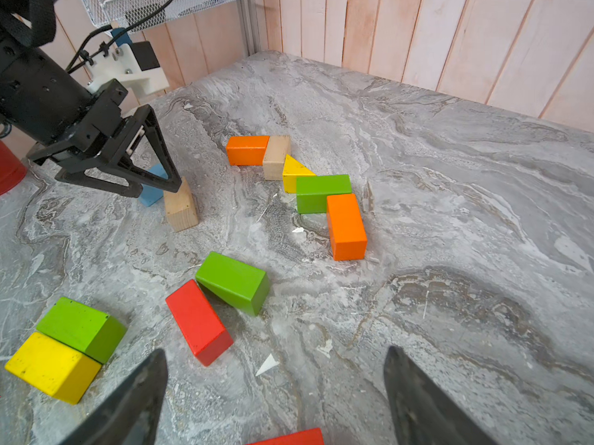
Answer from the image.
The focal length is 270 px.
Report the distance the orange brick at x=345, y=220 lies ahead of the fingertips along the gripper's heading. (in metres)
0.170 metres.

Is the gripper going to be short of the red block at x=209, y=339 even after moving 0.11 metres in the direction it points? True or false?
False.

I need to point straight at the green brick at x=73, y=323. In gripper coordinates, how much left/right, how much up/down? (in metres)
Left: 0.174 metres, down: 0.092 metres.

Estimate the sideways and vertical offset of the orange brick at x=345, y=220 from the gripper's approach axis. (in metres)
Right: 0.064 metres, down: 0.037 metres.

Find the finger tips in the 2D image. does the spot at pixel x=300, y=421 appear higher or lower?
Lower.

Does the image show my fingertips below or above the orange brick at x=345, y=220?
Below.

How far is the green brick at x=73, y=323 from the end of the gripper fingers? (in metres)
0.220 metres.

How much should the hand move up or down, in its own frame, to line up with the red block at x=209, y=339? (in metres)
Down: 0.086 metres.

